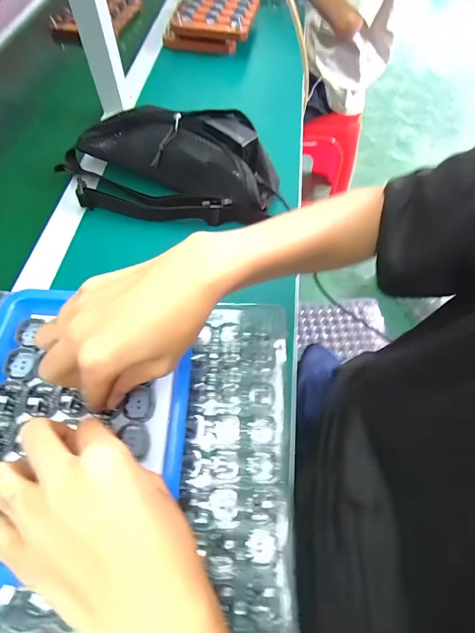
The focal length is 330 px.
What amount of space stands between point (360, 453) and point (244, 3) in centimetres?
87.1

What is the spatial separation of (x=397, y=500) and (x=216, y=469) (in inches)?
7.36

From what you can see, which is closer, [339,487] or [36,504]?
[36,504]

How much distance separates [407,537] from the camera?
31.6cm

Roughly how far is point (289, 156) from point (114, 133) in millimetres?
965

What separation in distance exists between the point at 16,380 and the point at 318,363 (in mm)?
365

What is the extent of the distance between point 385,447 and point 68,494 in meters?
0.312

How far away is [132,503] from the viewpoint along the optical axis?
0.169m

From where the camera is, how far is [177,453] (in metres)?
0.253

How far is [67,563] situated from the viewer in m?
0.159

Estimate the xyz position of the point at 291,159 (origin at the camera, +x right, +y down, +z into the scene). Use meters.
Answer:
(0.210, -0.608, 1.279)

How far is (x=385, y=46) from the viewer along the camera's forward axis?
852 millimetres

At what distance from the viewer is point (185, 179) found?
1.470 ft

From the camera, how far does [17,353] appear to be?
0.958ft

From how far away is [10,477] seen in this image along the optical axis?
0.600ft

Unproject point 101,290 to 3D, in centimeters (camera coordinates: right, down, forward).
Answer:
(-9.1, -1.7, 22.2)

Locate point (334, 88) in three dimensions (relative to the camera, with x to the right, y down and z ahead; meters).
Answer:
(0.266, -0.623, 0.902)

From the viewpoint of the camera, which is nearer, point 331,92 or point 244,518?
point 244,518

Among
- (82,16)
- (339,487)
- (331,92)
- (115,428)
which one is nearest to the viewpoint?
(115,428)

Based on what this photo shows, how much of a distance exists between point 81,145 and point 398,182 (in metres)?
0.421

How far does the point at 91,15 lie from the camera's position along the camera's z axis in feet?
1.457

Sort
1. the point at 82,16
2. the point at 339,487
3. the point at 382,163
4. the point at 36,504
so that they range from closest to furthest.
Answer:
the point at 36,504, the point at 339,487, the point at 82,16, the point at 382,163

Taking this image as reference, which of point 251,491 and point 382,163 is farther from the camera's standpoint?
point 382,163
